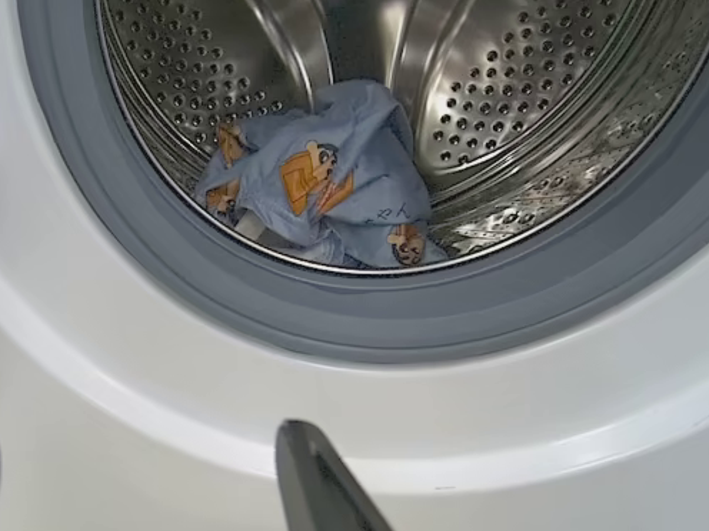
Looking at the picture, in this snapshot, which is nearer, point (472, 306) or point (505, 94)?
point (472, 306)

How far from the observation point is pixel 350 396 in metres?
0.380

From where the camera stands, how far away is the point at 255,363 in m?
0.365

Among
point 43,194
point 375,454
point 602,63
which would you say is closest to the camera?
point 43,194

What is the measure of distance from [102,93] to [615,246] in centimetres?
23.5

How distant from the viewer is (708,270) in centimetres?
35.5

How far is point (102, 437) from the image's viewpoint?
360mm

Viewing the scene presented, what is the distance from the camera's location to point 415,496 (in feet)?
1.291

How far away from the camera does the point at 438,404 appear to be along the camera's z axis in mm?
386

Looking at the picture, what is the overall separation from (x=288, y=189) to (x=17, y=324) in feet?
0.656

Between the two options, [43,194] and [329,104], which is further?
[329,104]

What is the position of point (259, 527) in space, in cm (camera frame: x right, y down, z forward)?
(-5.4, 15.5, 40.2)

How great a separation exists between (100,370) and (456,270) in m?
0.195

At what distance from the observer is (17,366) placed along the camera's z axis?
332mm

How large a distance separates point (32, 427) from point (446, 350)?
224 millimetres

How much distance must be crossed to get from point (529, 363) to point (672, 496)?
0.348 feet

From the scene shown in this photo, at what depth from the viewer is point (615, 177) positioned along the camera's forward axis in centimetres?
38.3

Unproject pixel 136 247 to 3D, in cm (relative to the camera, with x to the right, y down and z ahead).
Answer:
(-10.3, -0.9, 32.2)

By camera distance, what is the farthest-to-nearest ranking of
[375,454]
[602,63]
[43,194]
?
[602,63] > [375,454] > [43,194]

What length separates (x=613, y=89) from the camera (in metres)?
0.625

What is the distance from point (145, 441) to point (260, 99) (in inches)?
13.74

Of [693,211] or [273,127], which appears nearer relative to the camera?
[693,211]

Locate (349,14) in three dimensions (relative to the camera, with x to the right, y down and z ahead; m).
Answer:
(-0.008, -0.204, 0.605)
